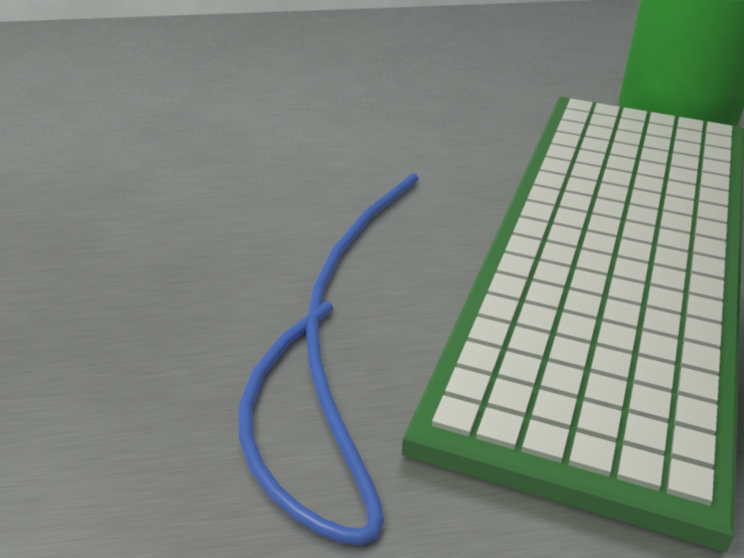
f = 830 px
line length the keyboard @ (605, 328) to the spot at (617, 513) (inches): 3.9
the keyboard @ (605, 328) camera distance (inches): 15.5
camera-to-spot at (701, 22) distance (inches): 21.6
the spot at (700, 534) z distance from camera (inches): 12.3
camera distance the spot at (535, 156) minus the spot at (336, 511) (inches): 8.2
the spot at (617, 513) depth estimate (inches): 12.7
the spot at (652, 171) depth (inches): 20.3
